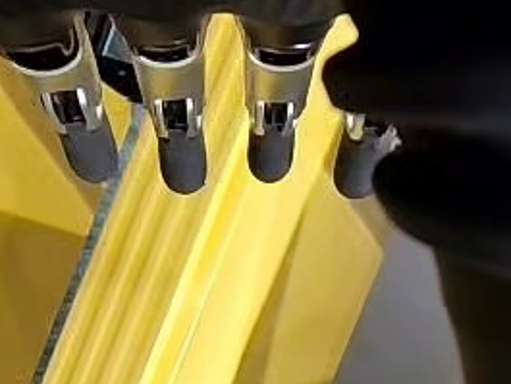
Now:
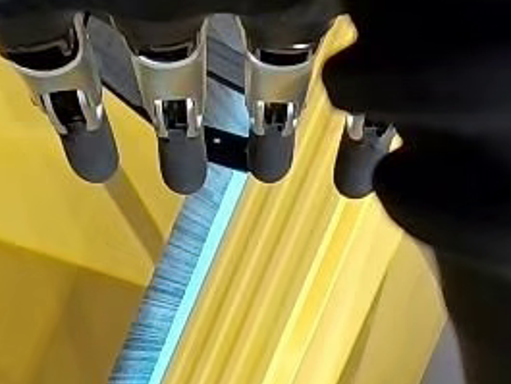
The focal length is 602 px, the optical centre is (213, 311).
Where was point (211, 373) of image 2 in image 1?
[115, 312]
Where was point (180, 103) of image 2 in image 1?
on the gripper
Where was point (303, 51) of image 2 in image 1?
on the gripper
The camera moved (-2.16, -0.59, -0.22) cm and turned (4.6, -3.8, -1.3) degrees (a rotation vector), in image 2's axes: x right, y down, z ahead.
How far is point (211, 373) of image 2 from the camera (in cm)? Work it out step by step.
Same point in image 1: (115, 312)
Lens distortion: small
With the camera's turn undone = (115, 312) rotated by (-4.6, 3.8, 1.3) degrees = (155, 358)
Shift in x = 155 − 211 = -56 px
Pixels from centre = 155 − 213 = -58 px
Depth = (focal length × move right − pixels from centre × move ahead) / shift = (602 × (-2.16) − (-58) × (-0.22)) / (-56) = (-1300.32 − 12.76) / (-56) = -1313.08 / (-56) = 23.4 cm
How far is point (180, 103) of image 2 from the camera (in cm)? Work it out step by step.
Same point in image 1: it moves with the camera, so can't triangulate
Estimated depth ≈ 15.3 cm
